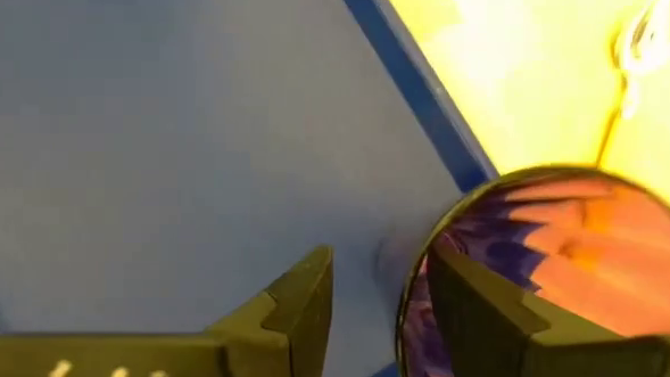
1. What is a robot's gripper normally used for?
It is used for grasping and holding objects.
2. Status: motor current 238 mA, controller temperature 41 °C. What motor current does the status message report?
238 mA
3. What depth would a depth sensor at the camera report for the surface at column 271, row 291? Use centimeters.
approx. 7.4 cm
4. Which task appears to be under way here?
Gripping a cup-like container by its rim
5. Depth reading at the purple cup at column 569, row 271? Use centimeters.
approx. 25.0 cm
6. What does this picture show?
A blurry close-up shows dark gripper jaws by the rim of a round, open container with purple and orange colouring, beside a blue-grey surface and a bright yellow area.
